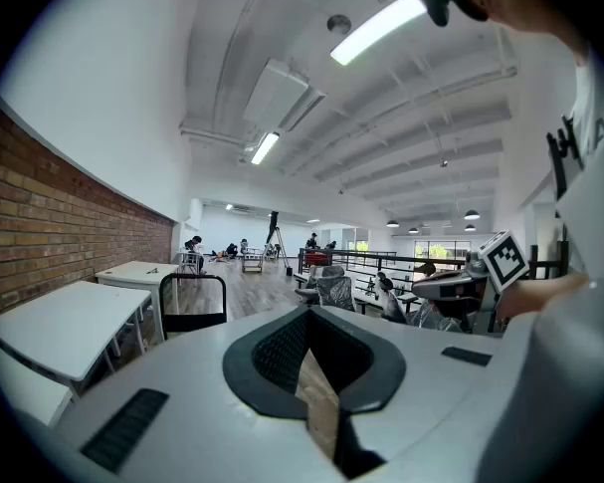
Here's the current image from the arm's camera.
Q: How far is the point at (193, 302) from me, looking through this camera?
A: The point at (193, 302) sits about 2.16 metres away.
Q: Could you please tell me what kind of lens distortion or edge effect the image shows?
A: Fisheye distortion with dark corners
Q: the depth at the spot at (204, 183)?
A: 3.36 metres from the camera.
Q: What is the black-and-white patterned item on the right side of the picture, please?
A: It is a square marker with a blocky black-and-white pattern, like a fiducial tag.
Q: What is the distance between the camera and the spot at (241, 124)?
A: Maybe 2.32 metres.
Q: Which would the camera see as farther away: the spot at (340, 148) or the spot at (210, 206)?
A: Farther: the spot at (210, 206)
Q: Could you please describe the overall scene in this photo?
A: This is a wide view of a large indoor workspace with white walls, a wooden floor and an exposed white ceiling. Tables and chairs stand around the room, and several people can be seen in the background. A dark gripper on a pale body is in the foreground.
